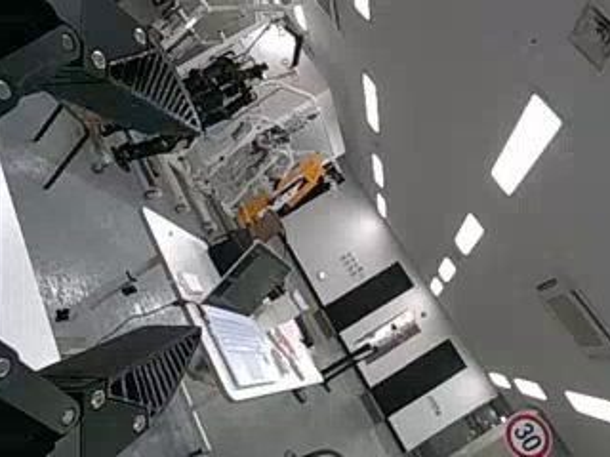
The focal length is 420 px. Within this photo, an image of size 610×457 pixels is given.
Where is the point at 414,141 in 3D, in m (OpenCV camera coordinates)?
(1.374, -1.085, 5.059)

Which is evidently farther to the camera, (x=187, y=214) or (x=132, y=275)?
(x=187, y=214)

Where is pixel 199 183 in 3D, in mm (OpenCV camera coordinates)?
(-1270, -547, 5173)

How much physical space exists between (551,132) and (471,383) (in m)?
7.19

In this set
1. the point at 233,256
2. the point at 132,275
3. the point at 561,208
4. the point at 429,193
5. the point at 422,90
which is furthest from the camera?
the point at 429,193

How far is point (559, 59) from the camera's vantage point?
2.20m

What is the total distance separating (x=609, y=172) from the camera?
231.1 centimetres

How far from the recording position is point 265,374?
1286 millimetres

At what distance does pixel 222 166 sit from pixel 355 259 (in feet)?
12.48

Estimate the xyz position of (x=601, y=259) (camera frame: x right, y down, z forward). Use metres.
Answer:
(2.183, 0.232, 2.841)

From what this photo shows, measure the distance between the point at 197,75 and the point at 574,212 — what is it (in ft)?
9.62

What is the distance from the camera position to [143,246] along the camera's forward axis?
2.96 metres

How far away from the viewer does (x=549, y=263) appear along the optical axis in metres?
3.60

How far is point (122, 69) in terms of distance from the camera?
0.457ft

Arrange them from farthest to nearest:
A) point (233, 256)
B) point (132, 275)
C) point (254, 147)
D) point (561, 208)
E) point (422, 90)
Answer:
point (254, 147) > point (422, 90) > point (561, 208) > point (233, 256) > point (132, 275)

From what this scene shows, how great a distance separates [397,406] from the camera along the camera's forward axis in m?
8.23

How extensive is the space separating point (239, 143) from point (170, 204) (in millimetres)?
1654

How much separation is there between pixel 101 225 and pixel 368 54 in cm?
368.8

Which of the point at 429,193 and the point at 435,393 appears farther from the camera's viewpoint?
the point at 435,393

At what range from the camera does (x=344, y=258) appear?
27.248 ft

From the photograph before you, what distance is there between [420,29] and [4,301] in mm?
3738

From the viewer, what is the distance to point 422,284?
8366 millimetres
